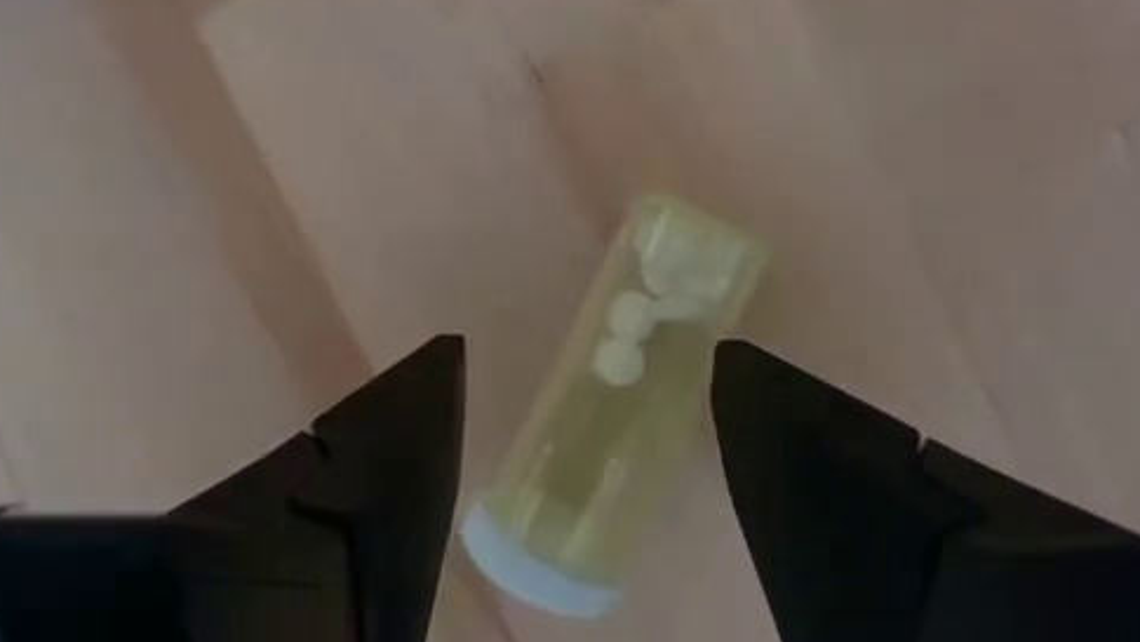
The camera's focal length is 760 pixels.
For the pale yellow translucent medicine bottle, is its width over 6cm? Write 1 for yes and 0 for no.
0
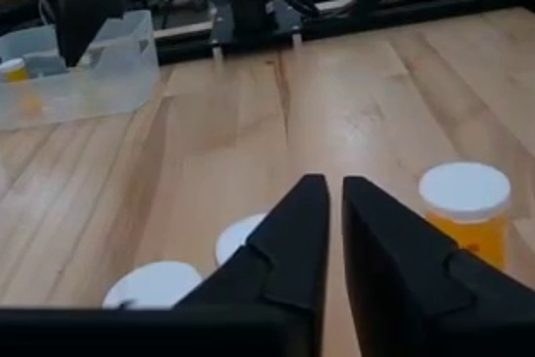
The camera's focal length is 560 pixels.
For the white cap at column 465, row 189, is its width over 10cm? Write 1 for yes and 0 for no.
0
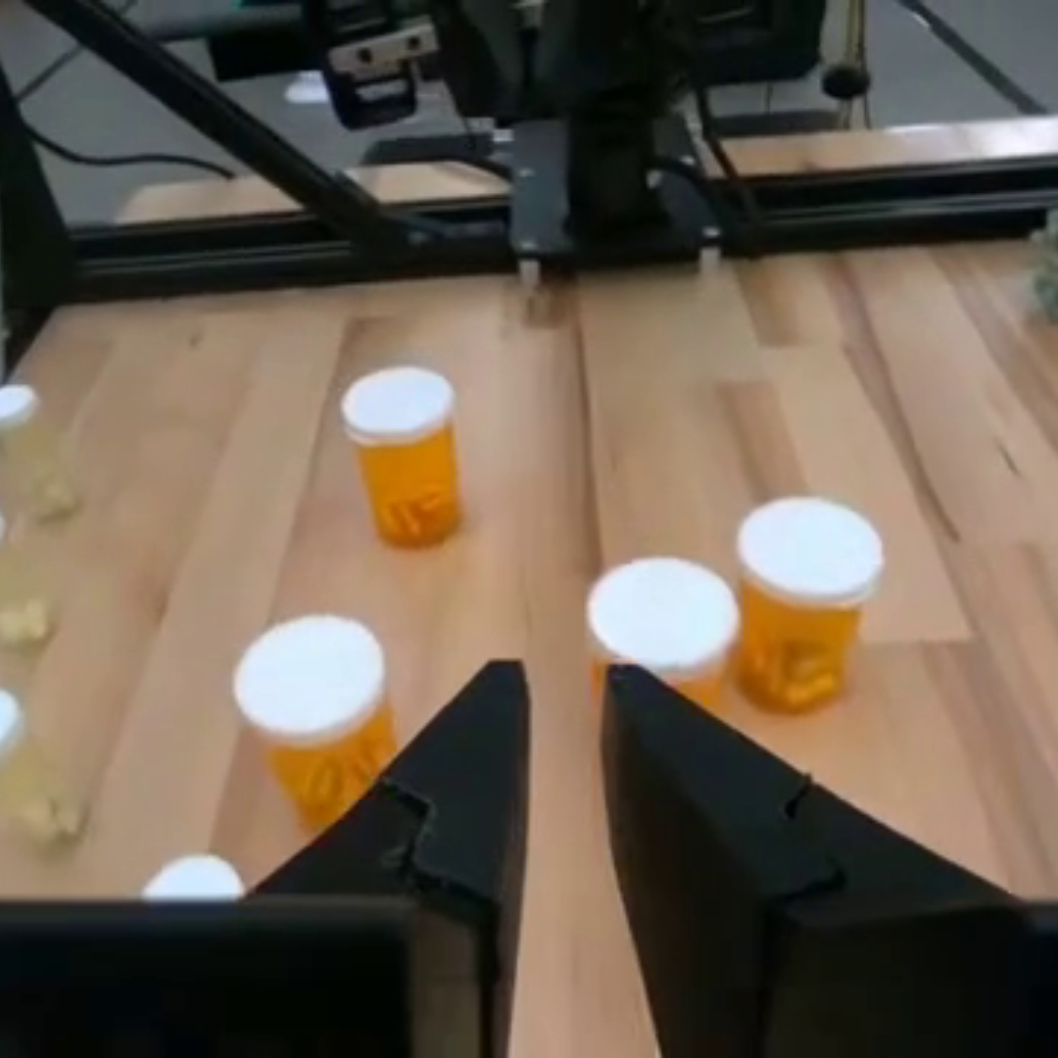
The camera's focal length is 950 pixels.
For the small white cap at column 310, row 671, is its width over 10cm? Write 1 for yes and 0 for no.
0
